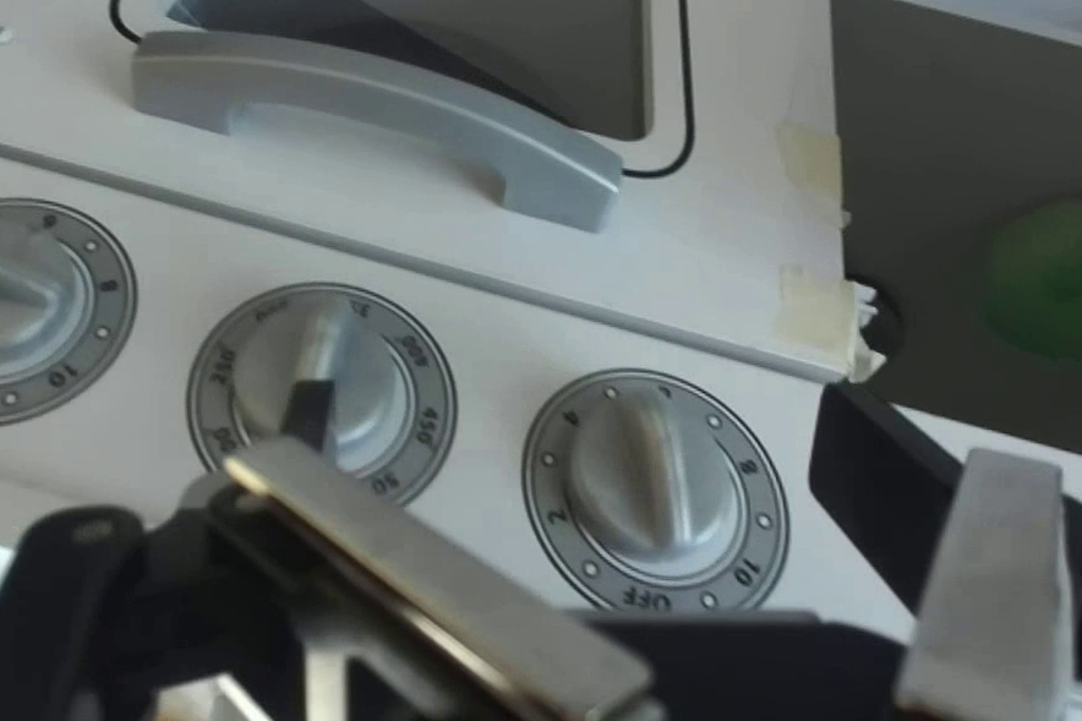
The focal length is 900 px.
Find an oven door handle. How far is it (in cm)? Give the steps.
Location: (205, 72)
Edge pixels: (136, 51), (620, 180)
Size in pixels = sqrt((620 - 136)^2 + (180 - 51)^2) = 501 px
Real size ≈ 12.3 cm
Distance from the camera = focal length * real size / size in pixels = 900 * 12.3 / 501 = 22.1 cm
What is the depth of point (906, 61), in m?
0.34
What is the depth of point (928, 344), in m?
0.46
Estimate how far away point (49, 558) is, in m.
0.10
